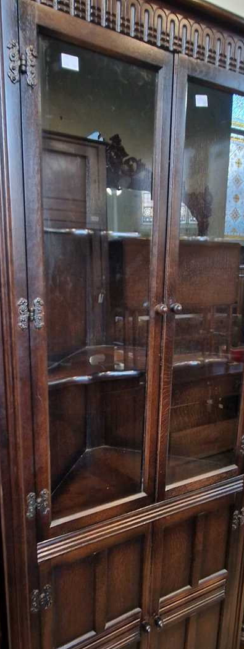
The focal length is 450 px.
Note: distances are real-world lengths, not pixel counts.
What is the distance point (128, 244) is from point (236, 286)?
0.32 meters

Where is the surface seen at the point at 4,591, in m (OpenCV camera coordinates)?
(-0.27, 0.62, 0.99)

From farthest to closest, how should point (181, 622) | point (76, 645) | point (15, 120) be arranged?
point (181, 622), point (76, 645), point (15, 120)

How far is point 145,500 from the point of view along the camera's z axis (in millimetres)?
1071

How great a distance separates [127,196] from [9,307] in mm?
431

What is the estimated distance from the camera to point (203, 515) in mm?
1184

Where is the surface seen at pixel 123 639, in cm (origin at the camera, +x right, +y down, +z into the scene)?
(0, 83, 110)

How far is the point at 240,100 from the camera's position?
3.57ft

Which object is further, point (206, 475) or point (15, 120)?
point (206, 475)

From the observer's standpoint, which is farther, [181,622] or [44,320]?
[181,622]

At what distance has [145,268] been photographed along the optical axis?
3.32 feet

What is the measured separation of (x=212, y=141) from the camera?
1115mm

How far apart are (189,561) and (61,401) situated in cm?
62

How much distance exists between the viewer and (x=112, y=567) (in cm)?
106

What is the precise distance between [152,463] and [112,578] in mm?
311

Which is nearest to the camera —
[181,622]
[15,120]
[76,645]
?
[15,120]

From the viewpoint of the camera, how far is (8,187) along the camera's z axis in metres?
0.79

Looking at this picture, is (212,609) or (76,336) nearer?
(76,336)

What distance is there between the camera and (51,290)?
921 mm

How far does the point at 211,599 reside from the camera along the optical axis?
1262 millimetres

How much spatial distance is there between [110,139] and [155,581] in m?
1.12

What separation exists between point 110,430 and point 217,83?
2.89 feet

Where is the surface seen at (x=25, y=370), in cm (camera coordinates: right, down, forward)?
(-18, 9, 85)
